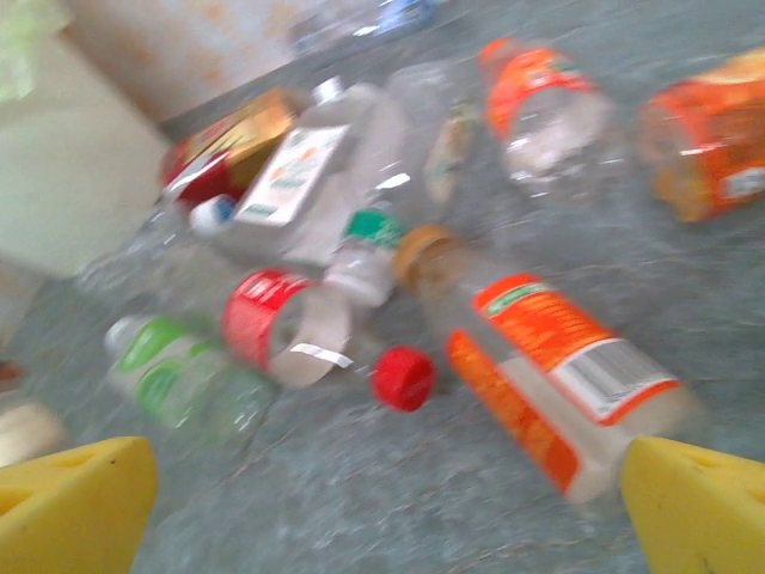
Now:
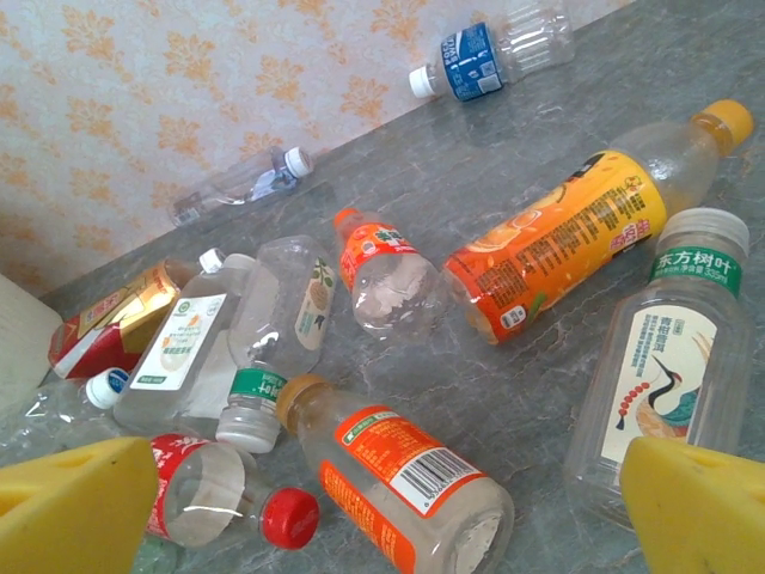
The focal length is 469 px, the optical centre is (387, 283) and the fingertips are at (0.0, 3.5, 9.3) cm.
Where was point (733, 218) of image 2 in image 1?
out of view
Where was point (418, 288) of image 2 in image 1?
[599, 135]
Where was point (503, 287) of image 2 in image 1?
[743, 138]
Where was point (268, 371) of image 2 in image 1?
[388, 217]
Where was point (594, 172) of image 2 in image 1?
out of view
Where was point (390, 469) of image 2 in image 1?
[551, 355]
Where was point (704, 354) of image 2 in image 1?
out of view
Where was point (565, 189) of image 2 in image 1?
out of view
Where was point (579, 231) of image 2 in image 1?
out of view
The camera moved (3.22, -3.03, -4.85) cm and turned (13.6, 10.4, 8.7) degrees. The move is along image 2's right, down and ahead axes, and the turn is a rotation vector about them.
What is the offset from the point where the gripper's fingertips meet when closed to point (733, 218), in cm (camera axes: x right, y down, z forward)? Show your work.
Match in image 1: out of view, so can't triangulate
Estimated depth ≈ 23.6 cm
Right of the camera ≈ 17.7 cm
Down from the camera ≈ -3.3 cm
From the fingertips = (right, down, depth) - fingertips = (17.7, -3.3, 23.6) - (0.0, 3.5, 9.3) = (17.7, -6.8, 14.3) cm
Would closing now pinch that exact spot? no
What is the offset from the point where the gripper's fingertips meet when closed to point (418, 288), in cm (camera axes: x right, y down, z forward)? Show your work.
Match in image 1: (599, 135)
Lens distortion: small
Without the rotation = (599, 135) rotated by (-13.6, -10.4, -8.7) degrees = (482, 235)
Disparity in x = 482 - 418 = 64 px
Pixels from centre = 482 - 387 = 95 px
Depth = (focal length × move right - pixels from centre × move ahead) / disparity = (469 × 3.22 - 95 × (-4.85)) / 64 = (1510.18 - (-460.75)) / 64 = 1970.93 / 64 = 30.8 cm
Right of the camera = (x - centre x) × depth / focal length = (418 - 387) × 30.8 / 469 = 2.0 cm
Down from the camera = (y - centre y) × depth / focal length = (288 - 283) × 30.8 / 469 = 0.3 cm
From the fingertips = (right, down, depth) - fingertips = (2.0, 0.3, 30.8) - (0.0, 3.5, 9.3) = (2.0, -3.2, 21.5) cm
Would closing now pinch that exact spot? no
